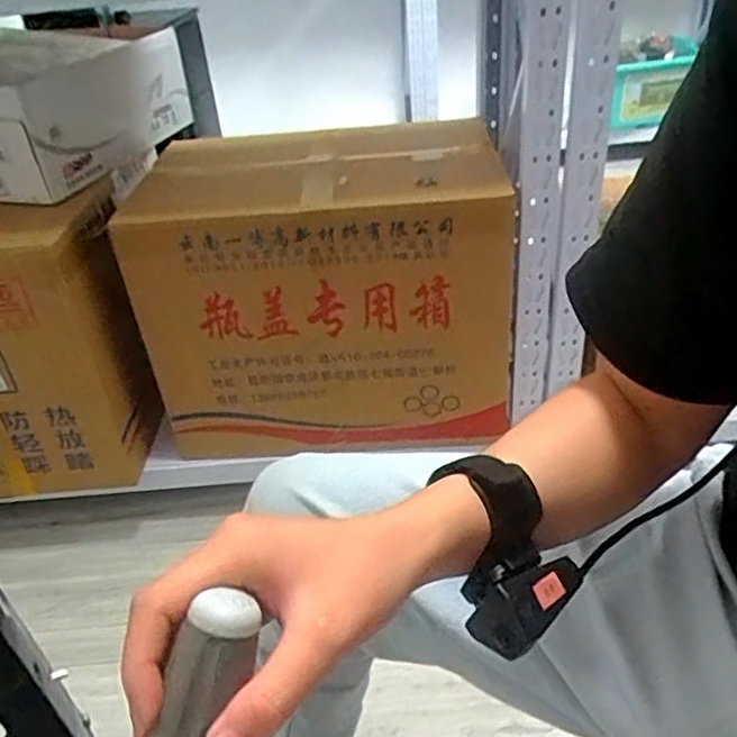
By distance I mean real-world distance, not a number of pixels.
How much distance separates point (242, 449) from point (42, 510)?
1.407 feet

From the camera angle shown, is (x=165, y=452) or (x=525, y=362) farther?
(x=165, y=452)

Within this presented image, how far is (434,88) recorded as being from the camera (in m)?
2.399

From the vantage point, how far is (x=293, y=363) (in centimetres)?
114.3

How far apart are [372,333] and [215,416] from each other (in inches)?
13.21

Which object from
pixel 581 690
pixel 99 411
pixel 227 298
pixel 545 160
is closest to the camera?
pixel 581 690

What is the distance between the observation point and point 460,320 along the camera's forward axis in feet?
3.607

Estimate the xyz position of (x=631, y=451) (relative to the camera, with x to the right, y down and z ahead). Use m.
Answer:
(0.164, 0.051, 0.425)

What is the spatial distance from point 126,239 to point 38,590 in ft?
2.294

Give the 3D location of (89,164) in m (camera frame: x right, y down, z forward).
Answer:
(-0.489, -0.357, 1.198)

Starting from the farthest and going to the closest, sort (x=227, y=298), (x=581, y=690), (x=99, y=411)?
1. (x=99, y=411)
2. (x=227, y=298)
3. (x=581, y=690)

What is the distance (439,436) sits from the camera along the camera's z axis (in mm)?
1234

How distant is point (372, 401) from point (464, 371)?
164mm

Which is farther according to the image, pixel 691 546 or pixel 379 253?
pixel 379 253

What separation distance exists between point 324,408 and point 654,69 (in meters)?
1.906

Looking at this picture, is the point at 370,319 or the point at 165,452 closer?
the point at 370,319

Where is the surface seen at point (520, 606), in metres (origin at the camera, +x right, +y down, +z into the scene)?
(0.075, 0.117, 0.337)

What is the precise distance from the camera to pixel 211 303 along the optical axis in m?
1.083

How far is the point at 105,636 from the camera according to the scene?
3.803 ft

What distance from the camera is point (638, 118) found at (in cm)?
238.1

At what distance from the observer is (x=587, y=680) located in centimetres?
43.6

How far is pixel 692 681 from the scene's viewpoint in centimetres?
40.6

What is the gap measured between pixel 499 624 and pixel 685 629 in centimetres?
17.0
